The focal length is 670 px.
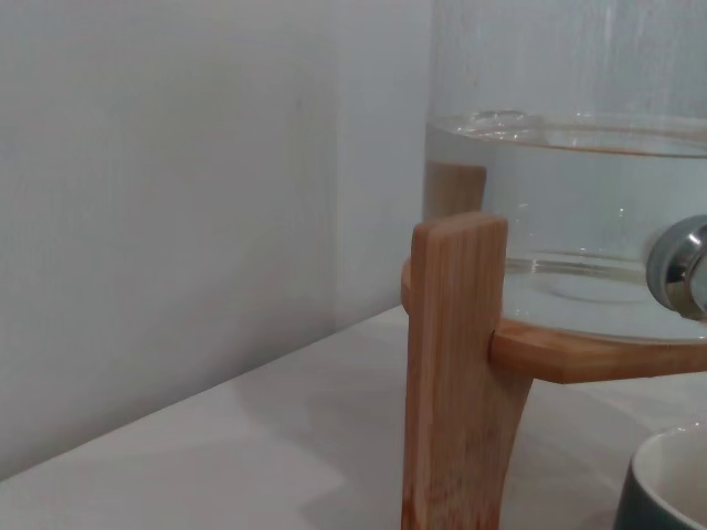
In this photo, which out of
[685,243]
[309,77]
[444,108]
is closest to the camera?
[685,243]

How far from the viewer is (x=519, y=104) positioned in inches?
10.32

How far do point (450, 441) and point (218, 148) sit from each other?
0.213 metres

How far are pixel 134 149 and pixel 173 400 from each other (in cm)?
14.6

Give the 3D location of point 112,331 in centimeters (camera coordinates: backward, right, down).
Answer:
(-34.9, -12.1, 3.3)

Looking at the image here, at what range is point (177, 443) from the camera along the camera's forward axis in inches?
13.37

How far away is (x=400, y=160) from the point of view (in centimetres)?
49.3

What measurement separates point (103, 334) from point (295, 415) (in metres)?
0.109

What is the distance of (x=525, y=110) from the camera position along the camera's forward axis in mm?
262

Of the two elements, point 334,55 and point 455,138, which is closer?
point 455,138

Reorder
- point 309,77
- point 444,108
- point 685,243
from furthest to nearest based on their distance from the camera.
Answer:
point 309,77
point 444,108
point 685,243

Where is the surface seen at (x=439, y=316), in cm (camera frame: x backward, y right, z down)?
(-21.4, 3.0, 1.5)

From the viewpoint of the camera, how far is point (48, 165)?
0.303 meters

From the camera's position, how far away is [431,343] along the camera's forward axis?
21.6 cm

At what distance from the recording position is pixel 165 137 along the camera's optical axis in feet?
1.125

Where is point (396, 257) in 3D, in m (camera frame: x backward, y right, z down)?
(-0.518, 0.039, -0.008)

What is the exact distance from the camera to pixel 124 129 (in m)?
0.326

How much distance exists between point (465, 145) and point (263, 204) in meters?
0.189

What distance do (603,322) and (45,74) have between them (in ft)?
0.810

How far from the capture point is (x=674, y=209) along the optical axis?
0.207 m

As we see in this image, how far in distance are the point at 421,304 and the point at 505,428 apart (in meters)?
0.069

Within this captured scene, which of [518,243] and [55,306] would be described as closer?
[518,243]
